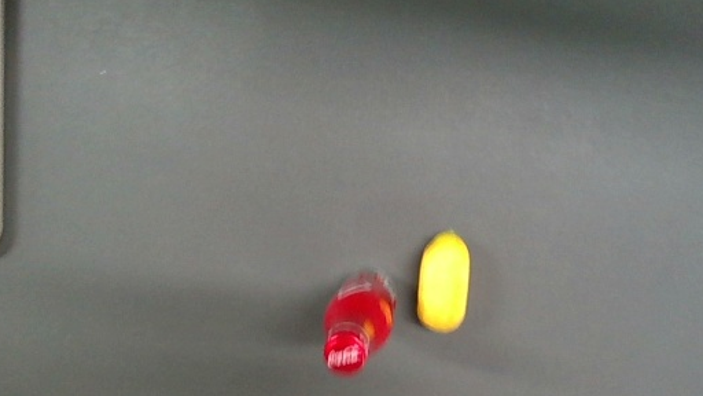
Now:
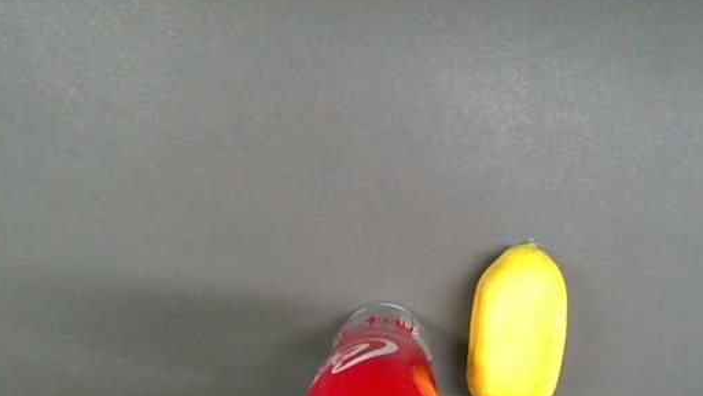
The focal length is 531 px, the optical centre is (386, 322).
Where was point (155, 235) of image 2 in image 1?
[236, 228]
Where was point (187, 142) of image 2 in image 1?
[255, 174]
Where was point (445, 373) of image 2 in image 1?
[407, 309]
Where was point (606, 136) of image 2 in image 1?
[498, 168]
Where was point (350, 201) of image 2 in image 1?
[349, 207]
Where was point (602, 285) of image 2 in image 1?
[499, 255]
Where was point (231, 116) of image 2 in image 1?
[280, 159]
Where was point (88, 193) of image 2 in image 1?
[197, 204]
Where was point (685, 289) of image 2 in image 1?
[550, 257]
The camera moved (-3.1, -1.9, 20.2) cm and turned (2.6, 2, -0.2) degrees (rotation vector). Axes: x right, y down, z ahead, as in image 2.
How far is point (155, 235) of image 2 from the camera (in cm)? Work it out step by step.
In image 1: (236, 228)
Lens distortion: small
Corrected for the turn = (236, 228) rotated by (-2.6, -2, 0.2) degrees = (217, 251)
Shift in x = 217 - 155 = 62 px
Pixels from centre = 217 - 386 = -169 px
Depth = (focal length · move right - pixels from centre · move ahead) / shift = (531 · (-3.1) - (-169) · 20.2) / 62 = (-1646.1 - (-3413.8)) / 62 = 1767.7 / 62 = 28.5 cm
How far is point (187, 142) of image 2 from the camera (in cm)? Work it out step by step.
In image 1: (255, 174)
Lens distortion: small
Corrected for the turn = (255, 174) rotated by (-2.6, -2, 0.2) degrees = (237, 198)
Shift in y = 198 - 142 = 56 px
Pixels from centre = 198 - 322 = -124 px
Depth = (focal length · move down - pixels from centre · move ahead) / shift = (531 · (-1.9) - (-124) · 20.2) / 56 = (-1008.9 - (-2504.8)) / 56 = 1495.9 / 56 = 26.7 cm
